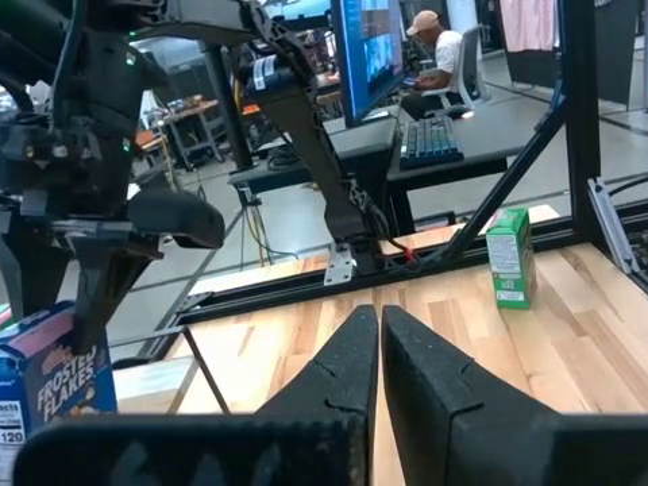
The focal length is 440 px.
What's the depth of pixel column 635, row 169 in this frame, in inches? 117.3
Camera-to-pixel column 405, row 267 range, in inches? 29.5
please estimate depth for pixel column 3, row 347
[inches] 9.0
